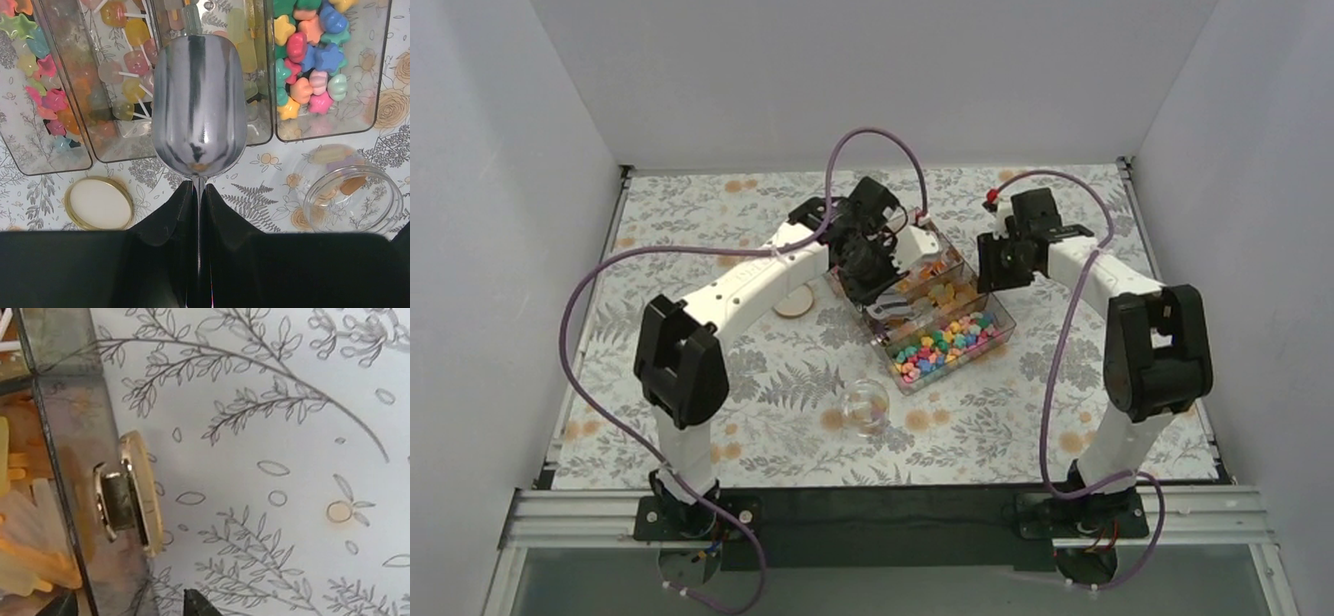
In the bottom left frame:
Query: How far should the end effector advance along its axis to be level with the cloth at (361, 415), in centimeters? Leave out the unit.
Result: 6.0
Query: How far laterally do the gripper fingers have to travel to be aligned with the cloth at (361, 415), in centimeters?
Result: 7.9 right
